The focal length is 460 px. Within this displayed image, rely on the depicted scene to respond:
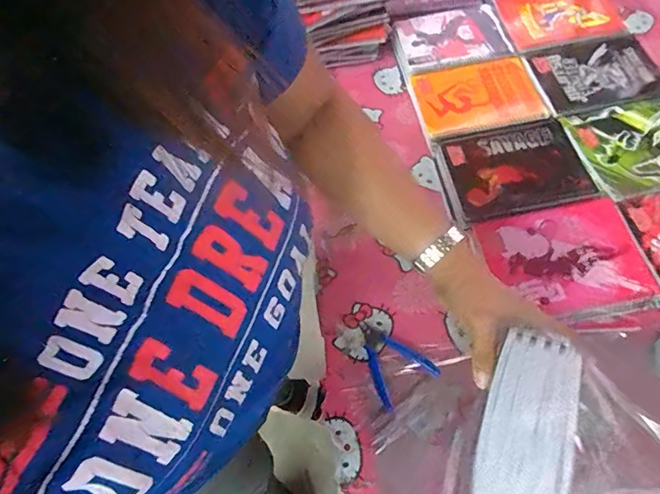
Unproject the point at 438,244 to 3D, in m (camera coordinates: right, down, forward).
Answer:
(0.104, -0.002, 0.442)

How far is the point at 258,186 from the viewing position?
0.940 feet

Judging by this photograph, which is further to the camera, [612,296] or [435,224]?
[612,296]

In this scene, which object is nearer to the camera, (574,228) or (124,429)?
(124,429)

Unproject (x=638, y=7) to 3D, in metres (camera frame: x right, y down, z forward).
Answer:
(0.612, -0.474, 0.912)

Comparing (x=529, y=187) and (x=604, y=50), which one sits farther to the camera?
(x=604, y=50)

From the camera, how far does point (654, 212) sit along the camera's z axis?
0.639 metres

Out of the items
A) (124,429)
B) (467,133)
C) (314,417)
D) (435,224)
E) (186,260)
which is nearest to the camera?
(124,429)

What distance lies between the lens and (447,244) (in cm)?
44.1

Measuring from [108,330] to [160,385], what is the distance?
0.041 metres

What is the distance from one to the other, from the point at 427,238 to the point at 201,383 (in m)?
0.264

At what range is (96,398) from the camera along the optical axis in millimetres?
218

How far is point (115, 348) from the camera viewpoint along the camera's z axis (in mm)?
227

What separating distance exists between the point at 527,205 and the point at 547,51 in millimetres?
341

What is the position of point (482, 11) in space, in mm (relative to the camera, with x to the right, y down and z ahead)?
(297, -459, 895)

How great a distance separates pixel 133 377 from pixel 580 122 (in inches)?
29.81

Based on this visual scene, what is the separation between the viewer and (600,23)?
2.807 ft

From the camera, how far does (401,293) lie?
675 mm

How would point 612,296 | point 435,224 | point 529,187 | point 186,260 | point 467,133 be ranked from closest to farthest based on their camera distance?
point 186,260 < point 435,224 < point 612,296 < point 529,187 < point 467,133

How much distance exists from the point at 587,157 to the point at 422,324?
36.2cm

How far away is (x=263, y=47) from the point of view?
27.1 cm

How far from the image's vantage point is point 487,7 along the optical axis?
89.7 centimetres

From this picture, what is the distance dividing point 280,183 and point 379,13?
0.674m
